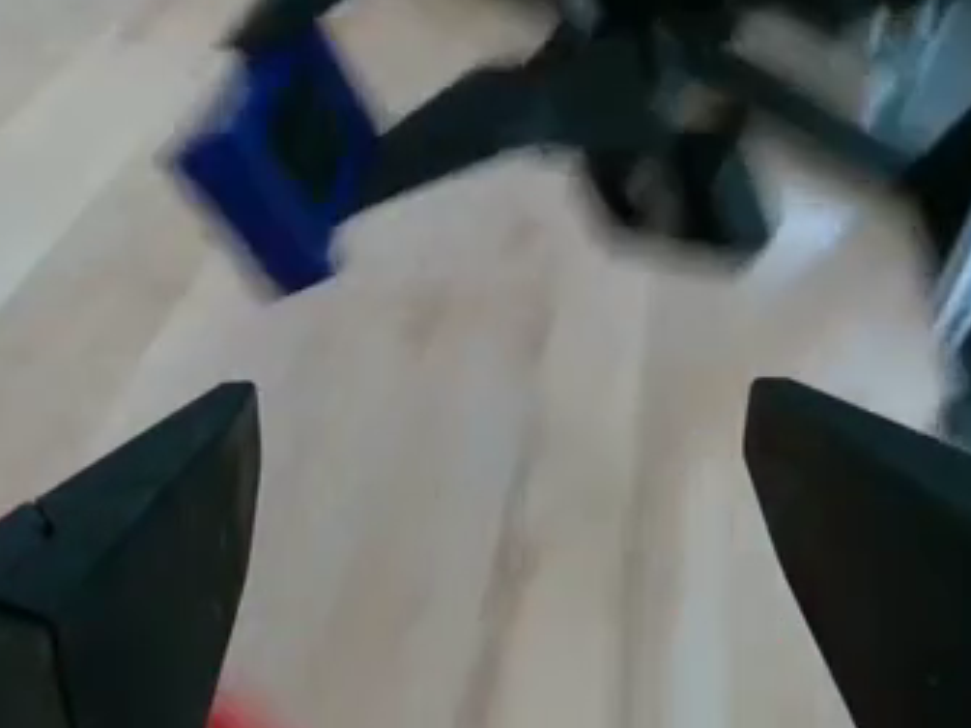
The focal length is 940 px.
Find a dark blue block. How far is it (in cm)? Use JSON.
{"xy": [273, 160], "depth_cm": 18.1}
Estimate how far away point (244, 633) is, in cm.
27.1
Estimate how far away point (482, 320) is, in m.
0.394
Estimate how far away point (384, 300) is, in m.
0.379
